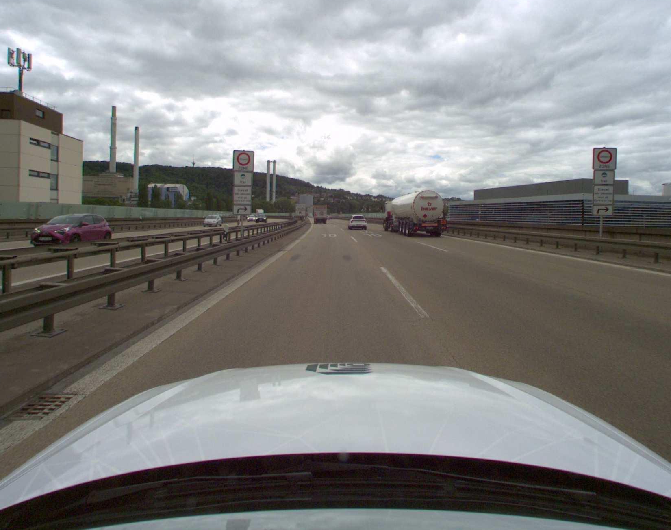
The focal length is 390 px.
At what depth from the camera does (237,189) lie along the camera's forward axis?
15.8 metres

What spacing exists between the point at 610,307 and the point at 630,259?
8258 millimetres

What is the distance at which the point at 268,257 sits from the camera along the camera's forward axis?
1527 cm

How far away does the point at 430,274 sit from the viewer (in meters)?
10.6

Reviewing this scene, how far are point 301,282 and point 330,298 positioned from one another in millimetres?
1952

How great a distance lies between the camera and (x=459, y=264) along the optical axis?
1259 cm

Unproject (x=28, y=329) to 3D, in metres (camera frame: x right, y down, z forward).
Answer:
(-3.78, 0.77, 4.97)

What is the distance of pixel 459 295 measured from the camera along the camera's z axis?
775 cm

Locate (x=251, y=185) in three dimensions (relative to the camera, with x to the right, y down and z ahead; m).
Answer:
(-3.46, -3.24, 15.90)

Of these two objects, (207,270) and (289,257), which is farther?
(289,257)

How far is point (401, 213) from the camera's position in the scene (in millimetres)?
32215

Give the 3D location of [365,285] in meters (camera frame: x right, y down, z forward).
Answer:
(0.68, 0.42, 9.00)

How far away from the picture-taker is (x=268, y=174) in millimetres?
15912

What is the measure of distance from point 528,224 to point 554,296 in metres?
15.5

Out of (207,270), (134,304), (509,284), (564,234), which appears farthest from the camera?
(564,234)

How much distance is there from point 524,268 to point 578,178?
641 cm

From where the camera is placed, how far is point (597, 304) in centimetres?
690

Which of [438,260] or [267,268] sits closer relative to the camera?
[267,268]

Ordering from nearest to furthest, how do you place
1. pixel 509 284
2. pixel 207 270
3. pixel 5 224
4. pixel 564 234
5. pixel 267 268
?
1. pixel 509 284
2. pixel 207 270
3. pixel 267 268
4. pixel 564 234
5. pixel 5 224

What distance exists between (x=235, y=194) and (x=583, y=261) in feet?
42.0

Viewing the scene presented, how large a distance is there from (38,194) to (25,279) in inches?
2157

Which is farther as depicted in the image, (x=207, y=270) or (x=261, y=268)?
(x=261, y=268)

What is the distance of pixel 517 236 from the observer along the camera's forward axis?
68.6 feet
